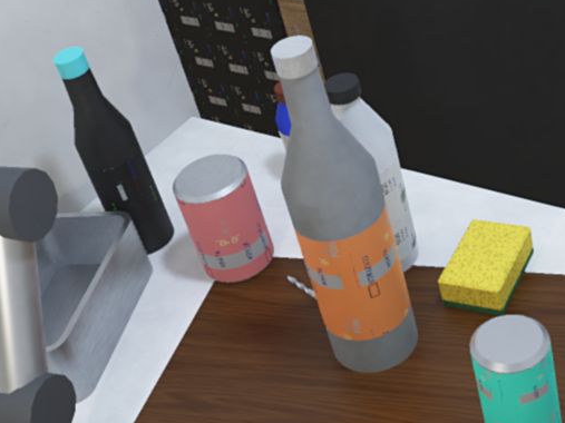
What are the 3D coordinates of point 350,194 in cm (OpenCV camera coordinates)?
(5.1, -1.3, 76.9)

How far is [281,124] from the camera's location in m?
1.066

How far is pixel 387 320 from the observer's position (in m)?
0.849

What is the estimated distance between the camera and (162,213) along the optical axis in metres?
1.084

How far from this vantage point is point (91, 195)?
1.197 metres

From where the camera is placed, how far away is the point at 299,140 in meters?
0.763

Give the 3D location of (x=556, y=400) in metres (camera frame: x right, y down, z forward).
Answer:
(0.189, 0.130, 0.713)

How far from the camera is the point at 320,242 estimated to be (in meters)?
0.796

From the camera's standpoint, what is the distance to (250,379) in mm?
912

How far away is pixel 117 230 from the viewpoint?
3.462 feet

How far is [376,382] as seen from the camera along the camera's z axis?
871 millimetres

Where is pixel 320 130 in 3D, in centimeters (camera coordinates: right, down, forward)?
(2.8, -5.9, 75.7)

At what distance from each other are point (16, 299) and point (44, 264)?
1.117ft

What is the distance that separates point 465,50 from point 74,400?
729mm
